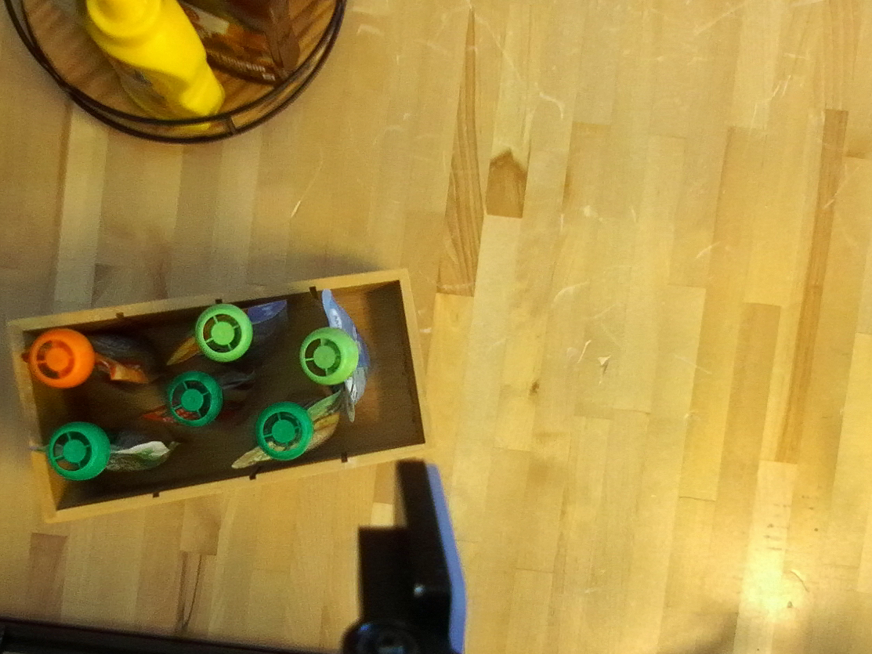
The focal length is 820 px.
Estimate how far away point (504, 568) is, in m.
0.62
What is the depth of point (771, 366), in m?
0.61
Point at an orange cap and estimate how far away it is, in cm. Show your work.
Location: (62, 357)
Endpoints: (27, 357), (94, 357)
Apparent size = 94 - 27 = 67 px
Real size ≈ 3.6 cm
Distance = focal length × real size / apparent size = 820 × 3.6 / 67 = 44.1 cm
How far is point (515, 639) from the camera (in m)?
0.62
